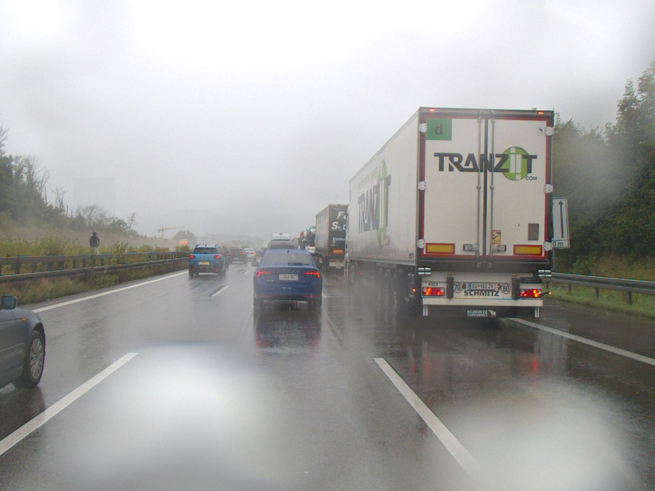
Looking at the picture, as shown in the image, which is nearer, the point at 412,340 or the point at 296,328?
the point at 412,340

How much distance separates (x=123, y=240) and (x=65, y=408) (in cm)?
2501

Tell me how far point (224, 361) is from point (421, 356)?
16.1ft

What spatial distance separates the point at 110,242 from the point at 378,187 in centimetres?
2009

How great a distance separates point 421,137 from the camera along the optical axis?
13288 millimetres

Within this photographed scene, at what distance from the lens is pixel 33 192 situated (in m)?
29.4

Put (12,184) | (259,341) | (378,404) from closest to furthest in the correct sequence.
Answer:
(378,404), (259,341), (12,184)

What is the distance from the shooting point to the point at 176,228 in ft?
102

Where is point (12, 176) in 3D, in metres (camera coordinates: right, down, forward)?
(-13.20, -2.75, 29.11)

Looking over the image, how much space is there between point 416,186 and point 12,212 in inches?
856

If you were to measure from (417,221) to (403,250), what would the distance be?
1.97ft

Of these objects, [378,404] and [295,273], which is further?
[295,273]

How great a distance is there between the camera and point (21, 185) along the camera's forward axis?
29266 millimetres

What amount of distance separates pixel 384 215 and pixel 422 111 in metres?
2.00

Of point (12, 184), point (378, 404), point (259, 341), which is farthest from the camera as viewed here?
point (12, 184)

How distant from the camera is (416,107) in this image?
1325 cm

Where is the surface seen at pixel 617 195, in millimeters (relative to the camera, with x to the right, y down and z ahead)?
(11531, -1894, 28384)

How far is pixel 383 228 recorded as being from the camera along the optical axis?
1332 centimetres

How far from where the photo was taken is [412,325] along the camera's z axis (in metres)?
13.3

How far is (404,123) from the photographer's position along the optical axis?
13304 mm

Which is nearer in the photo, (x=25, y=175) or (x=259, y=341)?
(x=259, y=341)

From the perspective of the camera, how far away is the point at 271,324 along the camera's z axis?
16962 mm

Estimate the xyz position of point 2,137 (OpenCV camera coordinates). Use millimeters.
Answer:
(-13420, -4237, 28620)
